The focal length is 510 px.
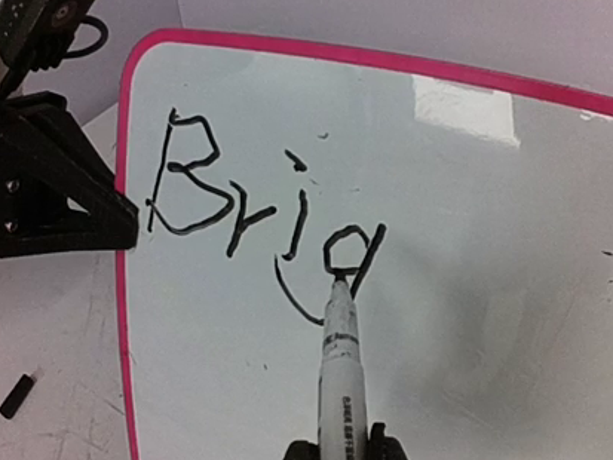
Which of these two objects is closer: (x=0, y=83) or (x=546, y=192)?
(x=546, y=192)

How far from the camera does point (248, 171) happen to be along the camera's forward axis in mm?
185

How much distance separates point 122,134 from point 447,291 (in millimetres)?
147

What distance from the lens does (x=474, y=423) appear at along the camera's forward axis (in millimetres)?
171

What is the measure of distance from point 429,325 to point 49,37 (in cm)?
19.7

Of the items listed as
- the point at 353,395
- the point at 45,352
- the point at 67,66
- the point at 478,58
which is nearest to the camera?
the point at 353,395

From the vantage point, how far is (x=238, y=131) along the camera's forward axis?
183 millimetres

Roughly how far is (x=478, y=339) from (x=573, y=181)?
61 millimetres

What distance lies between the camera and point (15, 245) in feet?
0.71

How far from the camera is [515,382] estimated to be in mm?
160

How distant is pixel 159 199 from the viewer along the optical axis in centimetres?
20.8

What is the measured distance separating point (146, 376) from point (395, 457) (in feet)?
0.62

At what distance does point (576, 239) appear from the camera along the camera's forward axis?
14.0 centimetres

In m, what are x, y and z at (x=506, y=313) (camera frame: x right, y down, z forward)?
(0.064, 0.028, 0.156)

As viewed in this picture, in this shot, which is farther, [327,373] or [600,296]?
[600,296]

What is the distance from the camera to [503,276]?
0.15 meters

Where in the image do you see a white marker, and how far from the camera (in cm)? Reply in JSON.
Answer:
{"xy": [340, 396], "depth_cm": 9.8}

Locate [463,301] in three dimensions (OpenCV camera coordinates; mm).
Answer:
(51, 24, 161)
